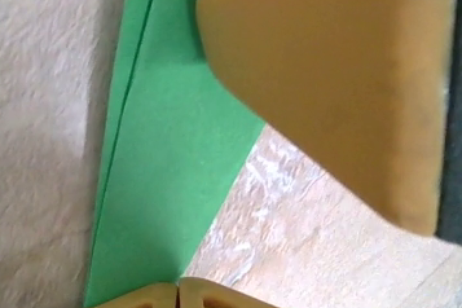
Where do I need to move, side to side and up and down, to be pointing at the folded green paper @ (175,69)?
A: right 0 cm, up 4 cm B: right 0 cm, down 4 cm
A
